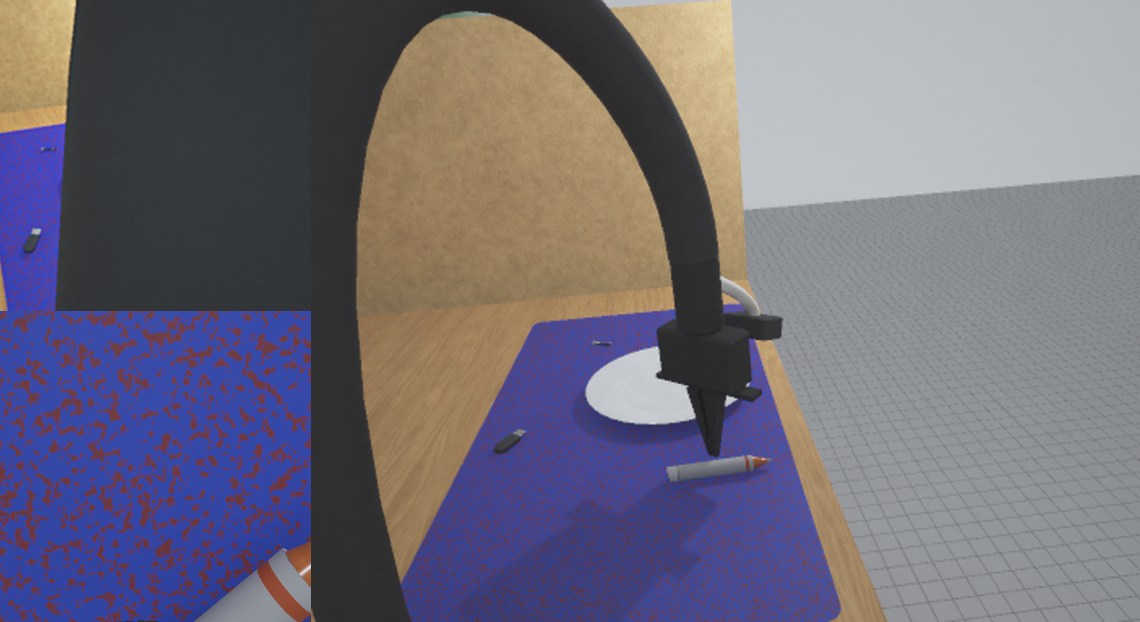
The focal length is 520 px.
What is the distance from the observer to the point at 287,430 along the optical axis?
0.121m

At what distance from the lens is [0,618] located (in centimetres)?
13.6

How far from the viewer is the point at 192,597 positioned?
134 mm

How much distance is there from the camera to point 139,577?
133 millimetres

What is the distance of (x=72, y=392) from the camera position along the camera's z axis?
11.9cm

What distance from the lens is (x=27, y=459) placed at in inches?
4.88

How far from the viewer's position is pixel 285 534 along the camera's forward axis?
0.422 feet
